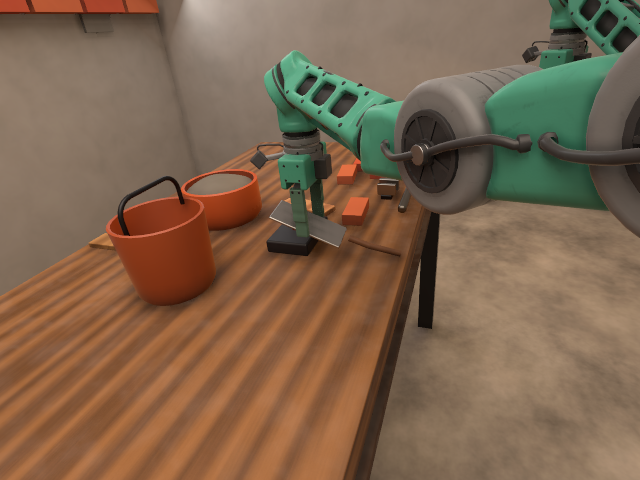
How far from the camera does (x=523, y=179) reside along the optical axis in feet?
0.74

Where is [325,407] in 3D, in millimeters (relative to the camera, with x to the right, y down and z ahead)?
(6, 196, 443)

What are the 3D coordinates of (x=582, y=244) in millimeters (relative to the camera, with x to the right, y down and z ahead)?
(1446, 25, 2088)

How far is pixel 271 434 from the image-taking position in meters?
0.42

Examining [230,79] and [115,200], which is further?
[230,79]

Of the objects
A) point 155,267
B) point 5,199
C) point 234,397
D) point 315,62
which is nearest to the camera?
point 234,397

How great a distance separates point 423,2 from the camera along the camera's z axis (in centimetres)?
230.3

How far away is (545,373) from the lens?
4.513ft

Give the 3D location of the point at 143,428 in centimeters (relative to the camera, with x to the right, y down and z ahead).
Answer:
(-20.5, 21.9, 44.0)

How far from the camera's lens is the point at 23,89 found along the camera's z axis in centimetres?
209.4

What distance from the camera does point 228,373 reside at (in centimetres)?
50.1

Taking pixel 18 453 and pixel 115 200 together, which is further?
pixel 115 200

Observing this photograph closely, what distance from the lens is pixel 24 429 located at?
45.4 centimetres

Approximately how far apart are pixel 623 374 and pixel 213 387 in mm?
1512

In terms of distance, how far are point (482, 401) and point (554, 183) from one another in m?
1.31

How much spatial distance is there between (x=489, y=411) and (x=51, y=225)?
2.52 m

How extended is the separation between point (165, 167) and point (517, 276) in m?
2.71

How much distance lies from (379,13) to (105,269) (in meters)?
2.37

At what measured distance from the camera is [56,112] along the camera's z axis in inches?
89.47

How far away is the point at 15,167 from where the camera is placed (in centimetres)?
209.0

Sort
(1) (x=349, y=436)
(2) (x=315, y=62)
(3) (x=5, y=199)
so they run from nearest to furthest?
(1) (x=349, y=436), (3) (x=5, y=199), (2) (x=315, y=62)

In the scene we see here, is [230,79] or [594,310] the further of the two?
[230,79]

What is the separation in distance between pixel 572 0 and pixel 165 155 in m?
3.01
